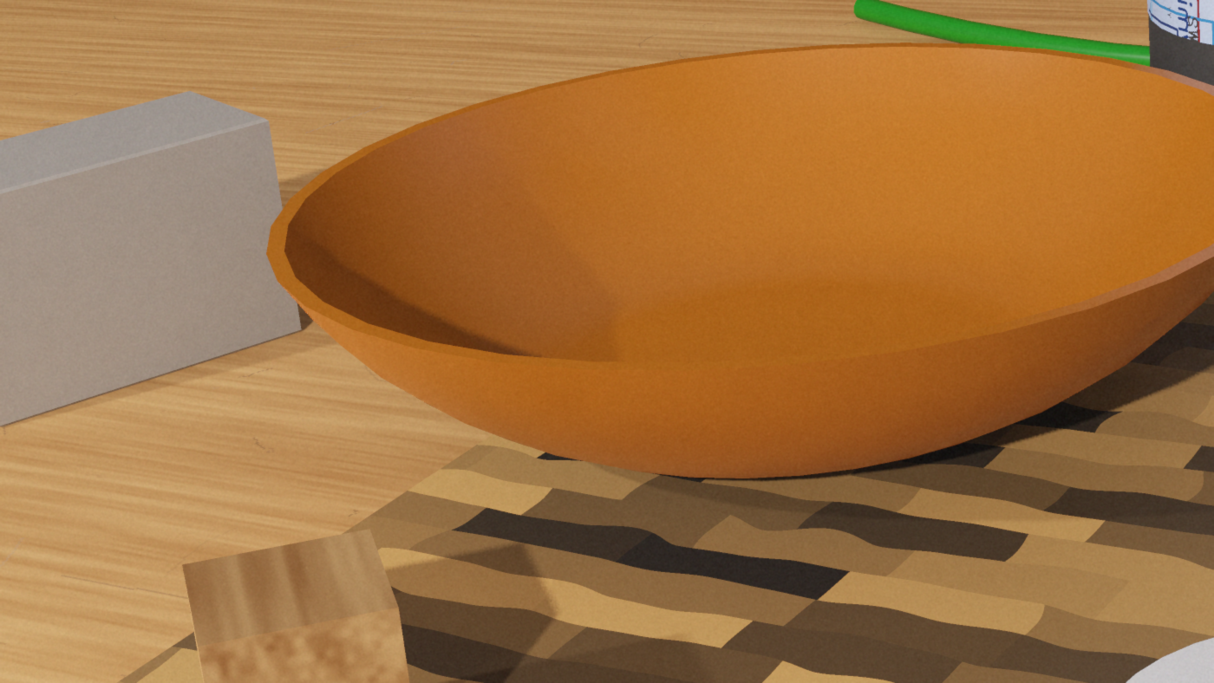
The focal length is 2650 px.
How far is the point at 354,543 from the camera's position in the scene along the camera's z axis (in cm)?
35.5

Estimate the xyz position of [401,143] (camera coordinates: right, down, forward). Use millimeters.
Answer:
(-38, -37, 495)

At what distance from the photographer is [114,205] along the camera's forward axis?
0.483 m

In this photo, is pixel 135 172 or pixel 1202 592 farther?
pixel 135 172

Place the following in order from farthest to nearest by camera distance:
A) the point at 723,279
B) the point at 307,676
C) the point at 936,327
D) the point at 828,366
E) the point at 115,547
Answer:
the point at 723,279
the point at 936,327
the point at 115,547
the point at 828,366
the point at 307,676

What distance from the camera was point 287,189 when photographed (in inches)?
23.74

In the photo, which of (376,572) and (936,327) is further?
(936,327)

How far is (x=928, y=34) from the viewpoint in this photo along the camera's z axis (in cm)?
66.6

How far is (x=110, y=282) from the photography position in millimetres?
487

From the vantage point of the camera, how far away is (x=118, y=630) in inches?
15.66

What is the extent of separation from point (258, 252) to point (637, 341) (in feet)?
0.257

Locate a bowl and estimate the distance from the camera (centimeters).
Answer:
(768, 251), 50.6 centimeters

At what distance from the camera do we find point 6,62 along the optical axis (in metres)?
0.747

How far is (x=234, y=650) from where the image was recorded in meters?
0.332

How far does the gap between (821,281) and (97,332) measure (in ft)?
0.441

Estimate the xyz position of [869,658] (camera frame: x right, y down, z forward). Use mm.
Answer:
(36, 44, 364)

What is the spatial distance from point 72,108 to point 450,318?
0.827 feet

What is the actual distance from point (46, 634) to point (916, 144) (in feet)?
0.659
